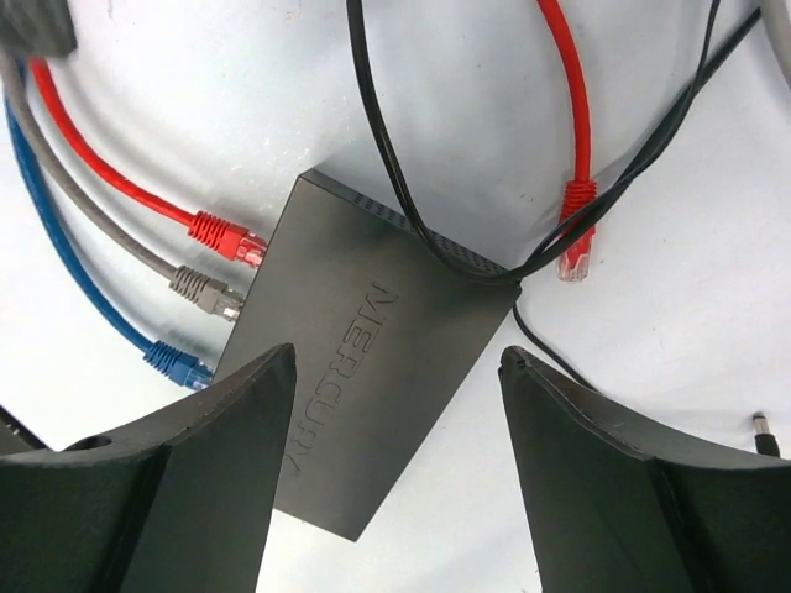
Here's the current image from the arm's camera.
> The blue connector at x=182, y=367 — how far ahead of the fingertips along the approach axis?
4.0 cm
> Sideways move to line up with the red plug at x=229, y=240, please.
left: 7.0 cm
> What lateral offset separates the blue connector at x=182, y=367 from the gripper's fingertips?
left: 10.0 cm
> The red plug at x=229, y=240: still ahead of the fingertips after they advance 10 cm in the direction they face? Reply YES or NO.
NO
